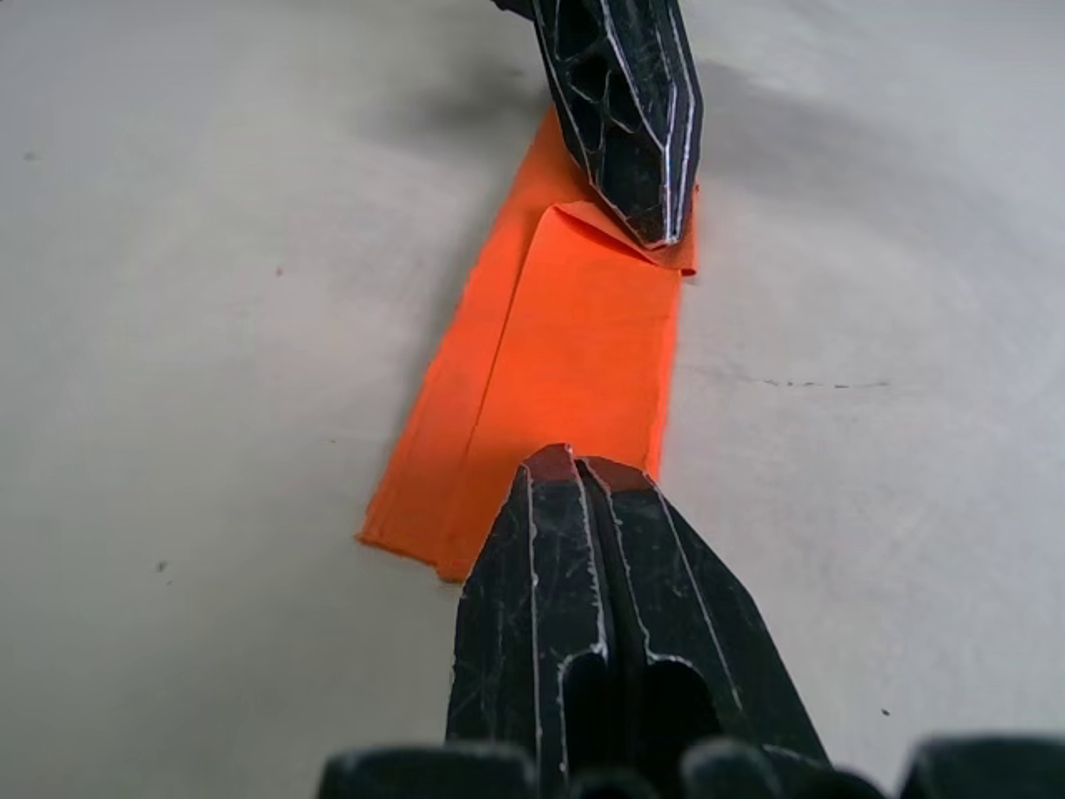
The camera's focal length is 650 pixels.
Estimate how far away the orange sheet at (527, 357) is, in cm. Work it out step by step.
Real span ≈ 4.2 cm
Endpoints: (453, 324), (664, 419)
Span in pixels = √((664 − 453)² + (419 − 324)²) = 231 px
Depth = focal length × real span ÷ span in pixels = 650 × 4.2 ÷ 231 = 11.8 cm
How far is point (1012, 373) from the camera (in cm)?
13.6
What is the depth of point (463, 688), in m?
0.061
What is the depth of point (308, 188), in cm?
12.8
